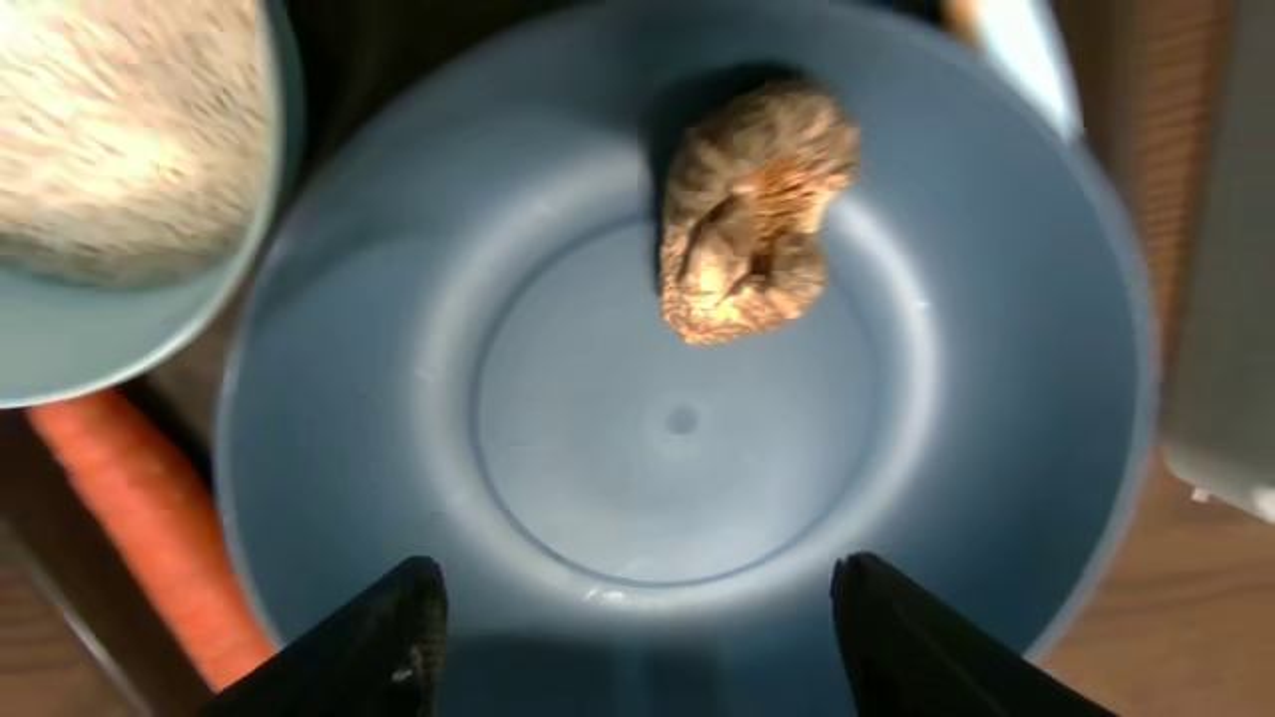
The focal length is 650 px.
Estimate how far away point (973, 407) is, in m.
0.179
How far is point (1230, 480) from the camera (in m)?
0.191
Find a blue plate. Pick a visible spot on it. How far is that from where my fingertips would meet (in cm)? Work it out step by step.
Where the fingertips would meet: pixel (635, 588), depth: about 9.5 cm
Blue plate: pixel (399, 496), depth: about 16.5 cm
Ahead = object depth - fingertip depth = 16.5 - 9.5 = 7.0 cm
Right of the fingertips: about -6.1 cm
Down from the fingertips: about 0.1 cm
Distance = sqrt(ahead^2 + right^2 + down^2) = sqrt(7.0^2 + (-6.1)^2 + 0.1^2) = 9.3 cm
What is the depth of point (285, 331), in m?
0.122
